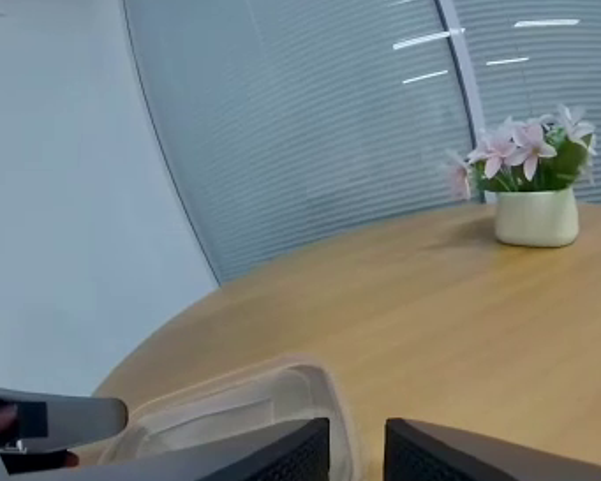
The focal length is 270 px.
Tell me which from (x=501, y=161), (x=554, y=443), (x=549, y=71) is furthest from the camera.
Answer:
(x=549, y=71)

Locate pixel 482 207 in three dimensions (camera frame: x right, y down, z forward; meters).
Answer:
(0.435, -0.097, 0.560)

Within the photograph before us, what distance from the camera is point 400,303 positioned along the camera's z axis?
27.4 centimetres

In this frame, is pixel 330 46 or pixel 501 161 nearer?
pixel 501 161

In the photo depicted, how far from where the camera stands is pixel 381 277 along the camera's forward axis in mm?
365

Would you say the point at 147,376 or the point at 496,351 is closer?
the point at 496,351

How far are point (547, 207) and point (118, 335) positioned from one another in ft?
4.27

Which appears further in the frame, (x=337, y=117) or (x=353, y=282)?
(x=337, y=117)

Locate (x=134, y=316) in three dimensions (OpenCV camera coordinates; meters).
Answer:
(-0.682, 0.280, 1.012)

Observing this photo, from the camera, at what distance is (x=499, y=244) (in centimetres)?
32.8

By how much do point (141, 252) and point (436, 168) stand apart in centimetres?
114.6

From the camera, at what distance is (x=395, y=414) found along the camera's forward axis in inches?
5.48

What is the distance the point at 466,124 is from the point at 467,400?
0.75 m

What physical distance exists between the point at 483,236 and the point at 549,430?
360 millimetres

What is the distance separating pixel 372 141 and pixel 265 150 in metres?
0.35

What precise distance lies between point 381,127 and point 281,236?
0.49m

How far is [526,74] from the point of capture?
0.51 meters

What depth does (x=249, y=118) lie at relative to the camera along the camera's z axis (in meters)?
0.88

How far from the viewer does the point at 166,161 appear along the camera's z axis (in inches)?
41.73

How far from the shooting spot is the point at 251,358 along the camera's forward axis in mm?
278

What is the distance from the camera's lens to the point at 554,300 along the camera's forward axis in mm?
170

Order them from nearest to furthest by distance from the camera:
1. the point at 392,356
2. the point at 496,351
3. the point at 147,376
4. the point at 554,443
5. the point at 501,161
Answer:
1. the point at 554,443
2. the point at 496,351
3. the point at 392,356
4. the point at 501,161
5. the point at 147,376

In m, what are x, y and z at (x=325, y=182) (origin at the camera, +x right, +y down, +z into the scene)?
(0.074, -0.184, 0.845)
